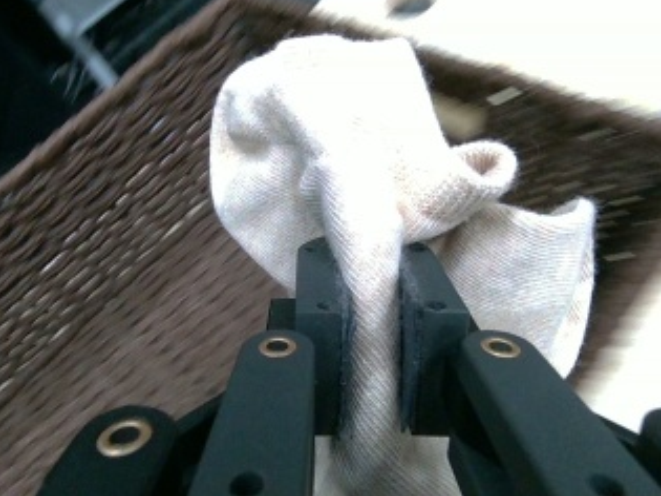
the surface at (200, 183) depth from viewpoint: 32.8 cm
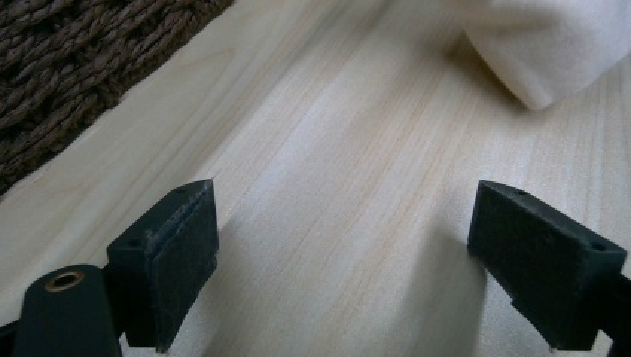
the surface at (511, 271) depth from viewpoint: 7.6 cm
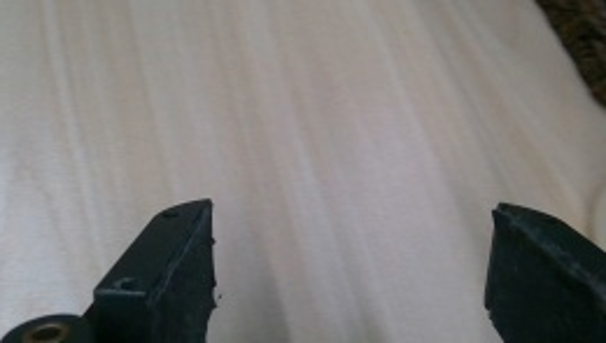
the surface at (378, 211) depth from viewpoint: 14.7 cm
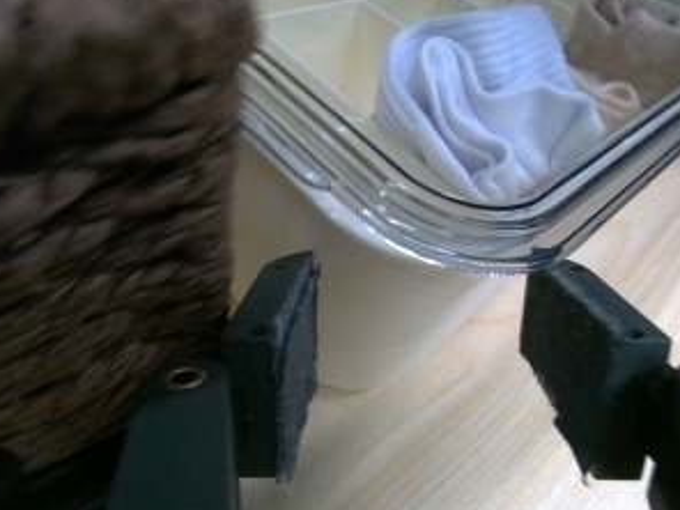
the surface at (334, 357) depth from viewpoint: 13.1 cm
